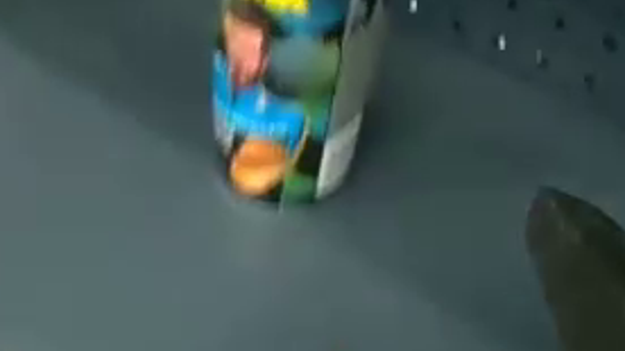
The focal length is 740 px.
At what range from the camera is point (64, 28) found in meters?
0.423

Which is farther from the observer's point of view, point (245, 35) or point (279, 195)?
point (279, 195)

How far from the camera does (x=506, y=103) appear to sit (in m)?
0.413

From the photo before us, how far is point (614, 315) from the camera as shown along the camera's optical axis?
0.106 metres

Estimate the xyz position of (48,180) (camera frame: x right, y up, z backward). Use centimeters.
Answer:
(-12.7, -0.2, -34.8)

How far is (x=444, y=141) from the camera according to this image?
39.1cm

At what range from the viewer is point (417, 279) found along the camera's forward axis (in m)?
0.335

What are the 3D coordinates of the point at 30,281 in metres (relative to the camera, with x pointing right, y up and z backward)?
(-0.122, -0.046, -0.309)

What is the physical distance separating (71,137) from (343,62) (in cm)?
15.9

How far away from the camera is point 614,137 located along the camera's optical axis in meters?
0.408

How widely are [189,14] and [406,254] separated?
0.199m

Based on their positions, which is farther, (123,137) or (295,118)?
(123,137)

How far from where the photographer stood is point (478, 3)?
1.366 feet

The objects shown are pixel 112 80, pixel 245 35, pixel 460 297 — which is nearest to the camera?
pixel 245 35

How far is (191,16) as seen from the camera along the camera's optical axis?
17.39 inches

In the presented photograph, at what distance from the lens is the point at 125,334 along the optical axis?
0.298 m

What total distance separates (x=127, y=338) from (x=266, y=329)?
0.189ft

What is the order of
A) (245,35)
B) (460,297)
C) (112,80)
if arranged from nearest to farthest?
(245,35) → (460,297) → (112,80)

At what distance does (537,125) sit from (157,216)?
0.652 ft

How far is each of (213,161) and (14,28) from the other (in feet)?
0.506

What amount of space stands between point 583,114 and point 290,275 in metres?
0.184

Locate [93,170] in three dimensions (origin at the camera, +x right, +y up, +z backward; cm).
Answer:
(-10.6, 0.2, -35.5)
